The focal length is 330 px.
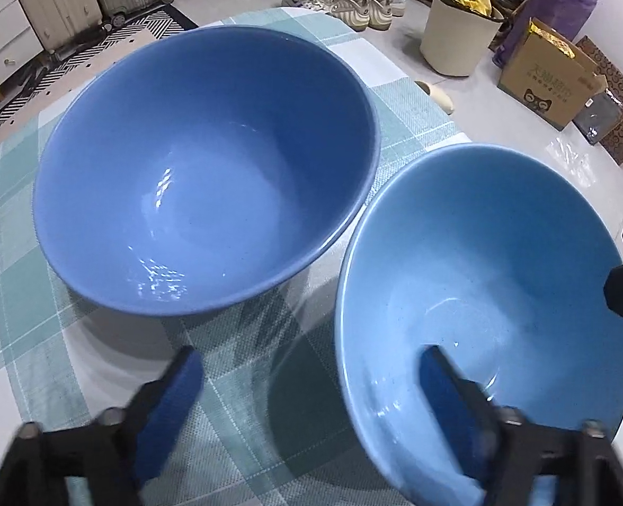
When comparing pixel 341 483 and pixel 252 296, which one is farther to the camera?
pixel 341 483

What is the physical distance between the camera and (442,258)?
6.93 inches

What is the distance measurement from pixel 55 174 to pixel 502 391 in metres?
0.281

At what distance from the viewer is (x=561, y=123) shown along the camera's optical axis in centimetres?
86.9

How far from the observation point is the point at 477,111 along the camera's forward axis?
87.5 cm

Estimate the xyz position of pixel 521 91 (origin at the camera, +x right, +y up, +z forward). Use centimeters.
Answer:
(75.7, 59.1, 88.7)

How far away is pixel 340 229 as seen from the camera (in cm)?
11.3

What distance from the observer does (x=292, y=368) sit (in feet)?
0.578

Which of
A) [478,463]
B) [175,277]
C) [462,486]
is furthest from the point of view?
[175,277]

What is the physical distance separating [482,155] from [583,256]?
88 millimetres

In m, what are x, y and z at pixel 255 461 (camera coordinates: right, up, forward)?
(-0.032, -0.119, 0.155)

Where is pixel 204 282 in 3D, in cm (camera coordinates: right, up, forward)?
(-6.0, -1.6, 17.5)

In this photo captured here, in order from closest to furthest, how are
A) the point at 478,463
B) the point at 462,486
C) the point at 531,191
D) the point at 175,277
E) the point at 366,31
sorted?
1. the point at 478,463
2. the point at 462,486
3. the point at 531,191
4. the point at 175,277
5. the point at 366,31

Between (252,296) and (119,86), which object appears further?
(119,86)

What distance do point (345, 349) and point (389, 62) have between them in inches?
11.34

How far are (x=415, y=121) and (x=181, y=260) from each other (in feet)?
0.691

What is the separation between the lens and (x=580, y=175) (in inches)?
33.62

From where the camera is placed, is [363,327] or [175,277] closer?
[363,327]

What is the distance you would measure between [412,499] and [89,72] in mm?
1393

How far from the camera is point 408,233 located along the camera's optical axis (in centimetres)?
15.1

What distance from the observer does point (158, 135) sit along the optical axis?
7.15 inches

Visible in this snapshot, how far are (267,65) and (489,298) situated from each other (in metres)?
0.197

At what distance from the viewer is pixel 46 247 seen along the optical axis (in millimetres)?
103
